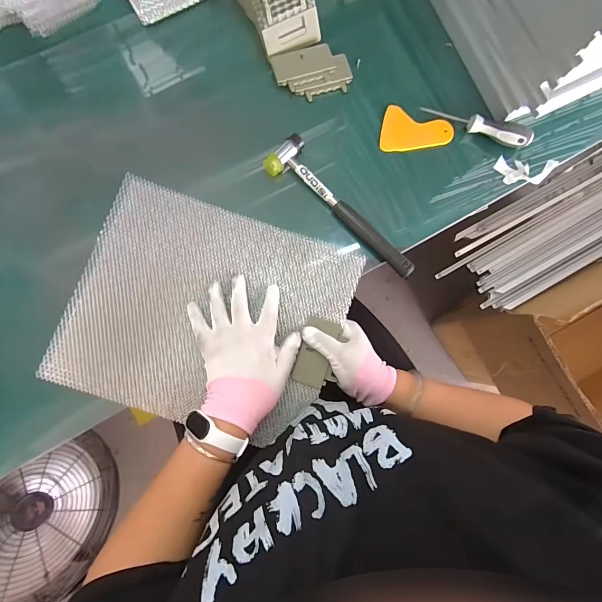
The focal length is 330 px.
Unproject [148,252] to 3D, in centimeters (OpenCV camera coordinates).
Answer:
(-20.4, -6.5, 44.7)

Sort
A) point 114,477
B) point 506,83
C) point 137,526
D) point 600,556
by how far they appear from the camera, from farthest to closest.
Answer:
point 114,477
point 506,83
point 137,526
point 600,556

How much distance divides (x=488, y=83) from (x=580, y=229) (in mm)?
363

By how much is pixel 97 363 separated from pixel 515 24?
26.02 inches

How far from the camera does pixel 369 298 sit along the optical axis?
1.220 meters

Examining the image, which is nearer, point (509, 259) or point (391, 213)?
point (509, 259)

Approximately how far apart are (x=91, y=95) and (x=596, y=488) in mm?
804

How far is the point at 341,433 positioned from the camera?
314 millimetres

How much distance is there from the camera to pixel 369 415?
0.333 metres

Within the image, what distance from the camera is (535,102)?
42.4 centimetres

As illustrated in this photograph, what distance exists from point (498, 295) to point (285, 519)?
560mm

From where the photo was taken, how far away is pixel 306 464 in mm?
289

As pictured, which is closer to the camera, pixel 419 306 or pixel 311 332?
pixel 311 332

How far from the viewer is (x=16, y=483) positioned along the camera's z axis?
79.6 centimetres

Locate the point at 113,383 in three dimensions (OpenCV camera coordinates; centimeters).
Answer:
(-23.6, 10.4, 41.9)

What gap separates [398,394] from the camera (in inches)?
16.19

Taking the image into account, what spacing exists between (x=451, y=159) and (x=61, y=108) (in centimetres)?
67.6

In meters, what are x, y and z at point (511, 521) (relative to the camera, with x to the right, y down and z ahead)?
(0.135, 0.141, 0.213)

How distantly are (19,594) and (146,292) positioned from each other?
2.768 ft

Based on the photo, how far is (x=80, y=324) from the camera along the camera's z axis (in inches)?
16.13

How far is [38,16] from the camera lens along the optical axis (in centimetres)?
46.3

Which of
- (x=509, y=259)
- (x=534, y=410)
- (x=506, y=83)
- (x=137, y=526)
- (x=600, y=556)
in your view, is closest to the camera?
(x=600, y=556)

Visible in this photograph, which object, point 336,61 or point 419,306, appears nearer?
point 336,61
